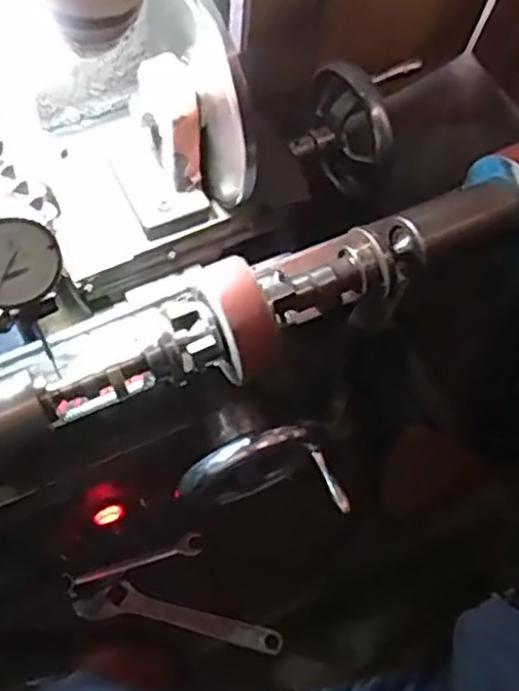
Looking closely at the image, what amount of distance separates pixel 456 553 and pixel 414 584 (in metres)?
0.08

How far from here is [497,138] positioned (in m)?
1.53

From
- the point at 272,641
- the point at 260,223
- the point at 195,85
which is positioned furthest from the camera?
the point at 272,641

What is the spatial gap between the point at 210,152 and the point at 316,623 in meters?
0.74

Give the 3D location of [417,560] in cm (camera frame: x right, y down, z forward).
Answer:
(22.0, 30.9, 101.8)

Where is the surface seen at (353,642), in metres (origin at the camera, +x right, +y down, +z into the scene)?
(0.130, 0.434, 1.023)

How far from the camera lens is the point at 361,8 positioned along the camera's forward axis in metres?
1.37

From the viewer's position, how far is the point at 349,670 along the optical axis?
1.02 m

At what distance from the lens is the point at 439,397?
0.85 m

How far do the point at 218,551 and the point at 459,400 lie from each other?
1.315 ft

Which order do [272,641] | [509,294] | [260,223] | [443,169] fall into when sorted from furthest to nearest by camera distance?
[443,169] → [272,641] → [509,294] → [260,223]

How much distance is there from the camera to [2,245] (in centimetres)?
34.8

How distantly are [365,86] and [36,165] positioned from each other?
32.1 cm

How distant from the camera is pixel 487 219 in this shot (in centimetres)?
50.5

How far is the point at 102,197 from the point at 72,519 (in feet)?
1.08

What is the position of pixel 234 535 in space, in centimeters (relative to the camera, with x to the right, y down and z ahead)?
(-4.0, 27.5, 98.7)

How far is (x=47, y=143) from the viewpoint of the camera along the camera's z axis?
0.65m

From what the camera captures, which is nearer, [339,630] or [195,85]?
[195,85]

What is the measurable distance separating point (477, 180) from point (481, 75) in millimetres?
1239

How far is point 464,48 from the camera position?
1565mm

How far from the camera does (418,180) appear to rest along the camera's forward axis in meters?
1.53

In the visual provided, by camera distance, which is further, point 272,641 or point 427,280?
point 272,641

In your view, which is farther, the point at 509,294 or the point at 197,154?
the point at 509,294
